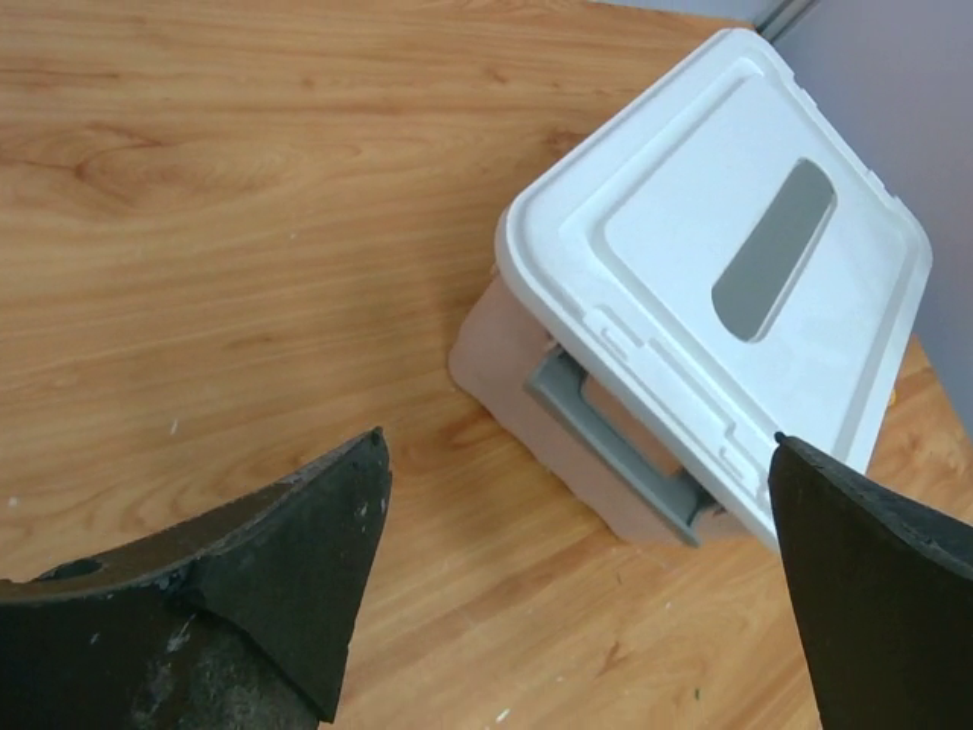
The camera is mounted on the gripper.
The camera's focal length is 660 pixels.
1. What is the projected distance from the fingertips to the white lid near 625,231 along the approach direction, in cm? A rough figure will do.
15 centimetres
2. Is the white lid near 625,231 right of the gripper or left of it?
right
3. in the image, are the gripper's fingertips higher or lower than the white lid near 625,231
lower
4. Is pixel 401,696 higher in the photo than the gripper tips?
no
